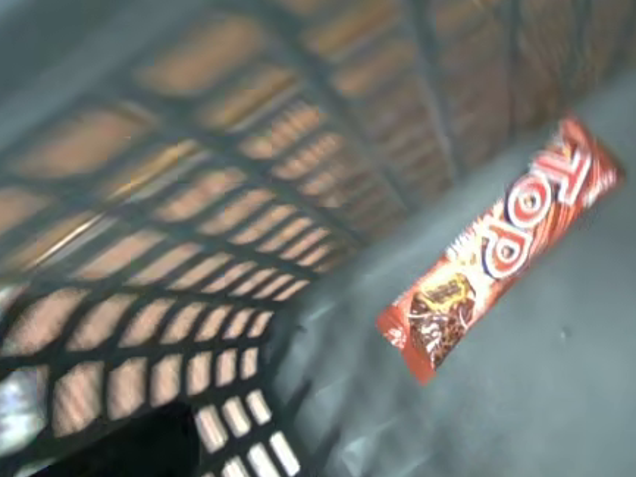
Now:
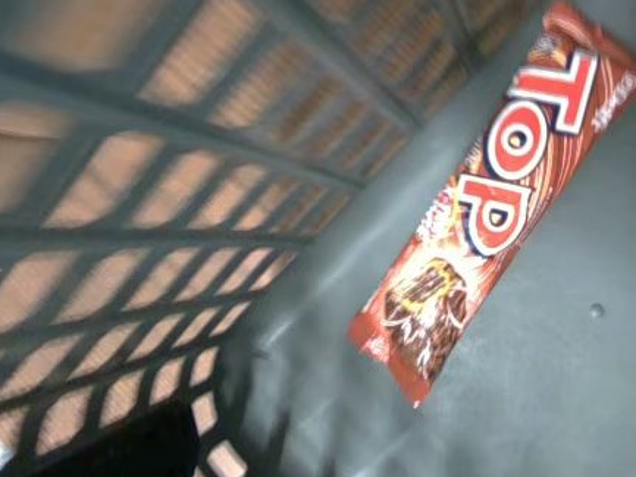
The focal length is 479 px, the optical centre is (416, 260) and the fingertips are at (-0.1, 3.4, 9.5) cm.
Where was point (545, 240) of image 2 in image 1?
[537, 276]
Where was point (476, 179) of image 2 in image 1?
[496, 223]
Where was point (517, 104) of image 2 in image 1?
[533, 177]
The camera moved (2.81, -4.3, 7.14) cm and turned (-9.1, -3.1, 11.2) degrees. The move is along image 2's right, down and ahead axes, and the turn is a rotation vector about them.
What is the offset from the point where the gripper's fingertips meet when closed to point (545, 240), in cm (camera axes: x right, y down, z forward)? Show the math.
In image 1: (537, 276)
Lens distortion: small
Corrected for the turn = (537, 276) rotated by (9.1, 3.1, -11.2) degrees = (560, 173)
Shift in y = 173 − 240 = -67 px
Pixels from centre = 173 − 260 = -87 px
Depth = (focal length × move down − pixels from centre × move ahead) / shift = (479 × (-4.3) − (-87) × 7.14) / (-67) = (-2059.7 − (-621.18)) / (-67) = -1438.52 / (-67) = 21.5 cm
Right of the camera = (x − centre x) × depth / focal length = (545 − 416) × 21.5 / 479 = 5.8 cm
Down from the camera = (y − centre y) × depth / focal length = (240 − 260) × 21.5 / 479 = -0.9 cm
From the fingertips = (right, down, depth) − fingertips = (5.8, -0.9, 21.5) − (-0.1, 3.4, 9.5) = (5.9, -4.3, 12.0) cm
Would closing now pinch that exact spot? no
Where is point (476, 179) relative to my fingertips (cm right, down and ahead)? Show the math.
In image 1: (496, 223)
Lens distortion: small
Corrected for the turn = (496, 223) rotated by (9.1, 3.1, -11.2) degrees = (509, 126)
Shift in y = 126 − 179 = -53 px
Pixels from centre = 126 − 260 = -134 px
Depth = (focal length × move down − pixels from centre × move ahead) / shift = (479 × (-4.3) − (-134) × 7.14) / (-53) = (-2059.7 − (-956.76)) / (-53) = -1102.94 / (-53) = 20.8 cm
Right of the camera = (x − centre x) × depth / focal length = (476 − 416) × 20.8 / 479 = 2.6 cm
Down from the camera = (y − centre y) × depth / focal length = (179 − 260) × 20.8 / 479 = -3.5 cm
From the fingertips = (right, down, depth) − fingertips = (2.6, -3.5, 20.8) − (-0.1, 3.4, 9.5) = (2.7, -6.9, 11.3) cm
Would closing now pinch that exact spot? no
